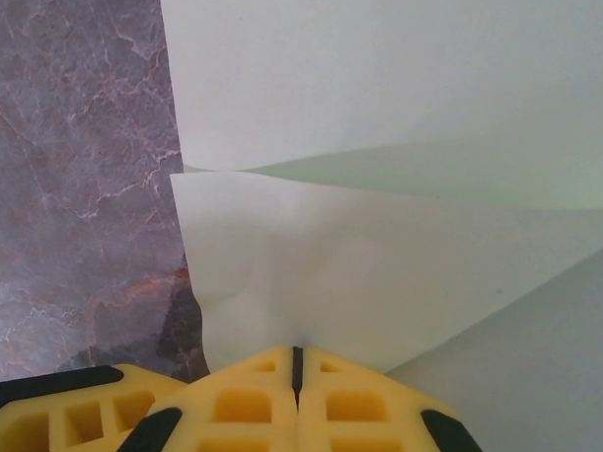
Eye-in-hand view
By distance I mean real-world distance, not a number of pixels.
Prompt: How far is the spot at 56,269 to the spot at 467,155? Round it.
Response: Roughly 6 inches.

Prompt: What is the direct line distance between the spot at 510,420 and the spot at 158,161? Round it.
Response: Looks like 4 inches.

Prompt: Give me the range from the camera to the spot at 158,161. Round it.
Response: The camera is 4 inches from the spot at 158,161.

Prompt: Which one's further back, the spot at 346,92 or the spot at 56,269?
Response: The spot at 56,269 lies farther out.

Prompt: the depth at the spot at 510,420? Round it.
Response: Its depth is about 3 inches.

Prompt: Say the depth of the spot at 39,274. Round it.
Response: Approximately 6 inches.

